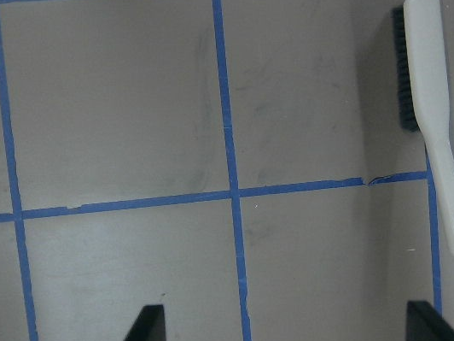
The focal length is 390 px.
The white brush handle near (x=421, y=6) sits 17in from the camera.
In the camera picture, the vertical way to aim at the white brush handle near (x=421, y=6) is up.
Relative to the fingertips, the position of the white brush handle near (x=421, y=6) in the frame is higher.
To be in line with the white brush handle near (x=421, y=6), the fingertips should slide 7in to the right.
